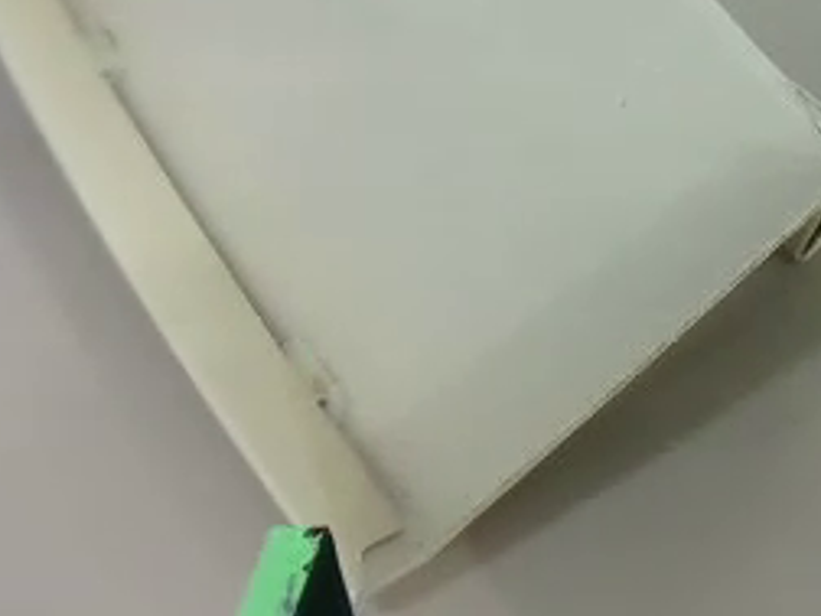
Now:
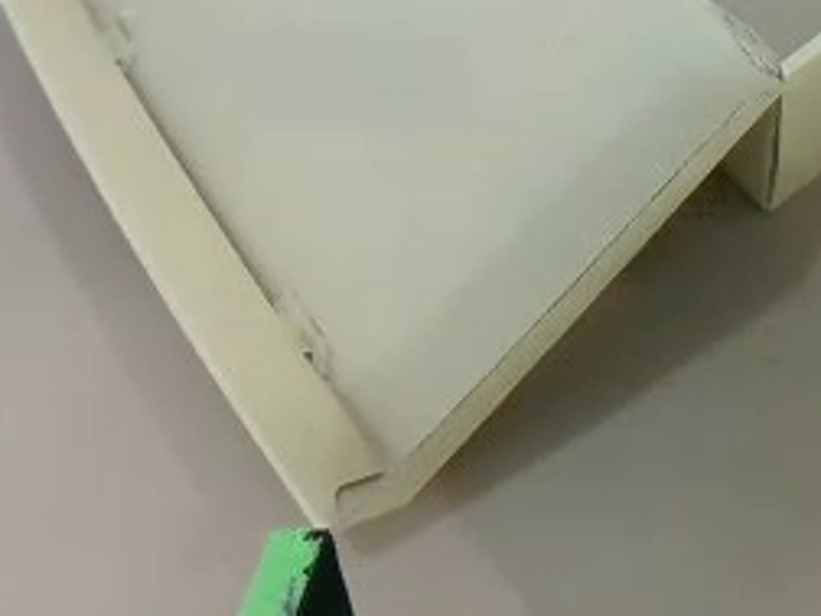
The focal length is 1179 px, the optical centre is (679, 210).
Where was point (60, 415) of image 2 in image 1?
[51, 456]
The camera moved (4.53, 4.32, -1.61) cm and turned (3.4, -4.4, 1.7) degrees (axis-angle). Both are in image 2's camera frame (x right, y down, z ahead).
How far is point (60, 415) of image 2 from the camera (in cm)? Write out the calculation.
In image 1: (51, 456)
Lens distortion: too large to triangulate
Depth ≈ 43.5 cm
